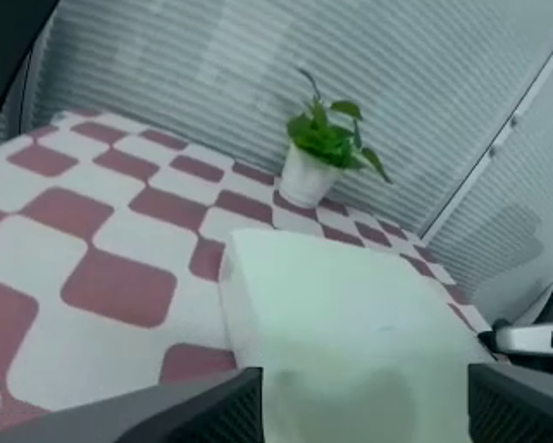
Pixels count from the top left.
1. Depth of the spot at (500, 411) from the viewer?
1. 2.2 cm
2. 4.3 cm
2.
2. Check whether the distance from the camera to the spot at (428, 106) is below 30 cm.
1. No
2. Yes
1.
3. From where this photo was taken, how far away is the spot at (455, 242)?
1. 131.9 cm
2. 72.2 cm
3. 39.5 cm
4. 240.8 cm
2.
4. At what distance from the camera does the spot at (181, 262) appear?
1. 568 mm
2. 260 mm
2.
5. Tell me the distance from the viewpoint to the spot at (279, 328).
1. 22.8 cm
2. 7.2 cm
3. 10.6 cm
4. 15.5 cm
4.
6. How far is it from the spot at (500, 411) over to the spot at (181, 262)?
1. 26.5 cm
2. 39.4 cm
1.
